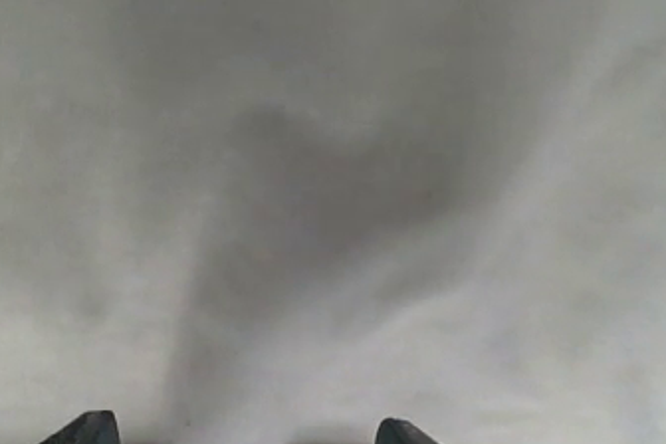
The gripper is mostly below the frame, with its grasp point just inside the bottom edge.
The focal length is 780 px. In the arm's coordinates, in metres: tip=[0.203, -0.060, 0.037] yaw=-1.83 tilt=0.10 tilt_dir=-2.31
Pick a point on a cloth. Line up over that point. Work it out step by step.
Cloth: pixel (260, 157)
Where the gripper would land: (238, 337)
Gap right in the image ≈ 0.004 m
Gap up in the image ≈ 0.046 m
Image right, in the arm's axes = (cos(yaw), sin(yaw)) = (cos(-1.83), sin(-1.83)) = (-0.256, -0.967)
Image up, in the arm's axes = (-sin(yaw), cos(yaw)) = (0.967, -0.256)
Move = gap right × image right + gap up × image up = 0.004 × (-0.256, -0.967) + 0.046 × (0.967, -0.256) = (0.043, -0.016) m
Goal = tip + move = (0.203, -0.060) + (0.043, -0.016) = (0.246, -0.076) m
Length of the move = √(0.043² + (-0.016)²) = 0.046 m
Lined up already (within 0.02 m)? 0.046 ≥ 0.02, so no
